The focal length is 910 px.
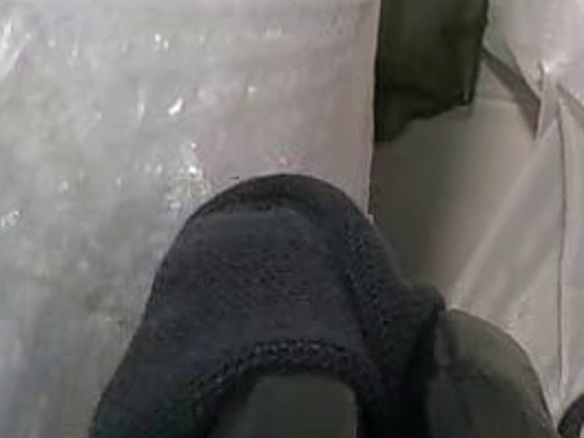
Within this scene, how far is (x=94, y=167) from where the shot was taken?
0.123 metres

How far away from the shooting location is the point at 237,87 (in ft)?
0.521

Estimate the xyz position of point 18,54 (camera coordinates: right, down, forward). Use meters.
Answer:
(-0.033, -0.020, 0.108)

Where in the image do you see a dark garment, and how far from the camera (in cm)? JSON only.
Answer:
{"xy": [255, 319], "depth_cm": 7.9}

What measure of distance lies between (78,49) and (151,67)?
17 millimetres

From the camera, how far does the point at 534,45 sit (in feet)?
1.485

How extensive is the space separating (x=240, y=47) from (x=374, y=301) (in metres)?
0.079

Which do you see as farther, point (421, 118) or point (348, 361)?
point (421, 118)

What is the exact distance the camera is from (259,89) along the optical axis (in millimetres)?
170

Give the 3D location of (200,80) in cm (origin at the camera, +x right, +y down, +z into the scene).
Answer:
(-1.5, -2.2, 14.6)

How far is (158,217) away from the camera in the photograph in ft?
0.457

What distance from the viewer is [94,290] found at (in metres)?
0.127

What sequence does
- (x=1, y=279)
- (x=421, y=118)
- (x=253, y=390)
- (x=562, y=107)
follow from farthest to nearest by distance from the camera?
(x=421, y=118)
(x=562, y=107)
(x=1, y=279)
(x=253, y=390)

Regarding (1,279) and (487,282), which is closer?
(1,279)

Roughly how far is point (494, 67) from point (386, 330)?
435 millimetres

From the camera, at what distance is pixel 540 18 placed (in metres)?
0.443

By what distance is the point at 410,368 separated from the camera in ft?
0.280
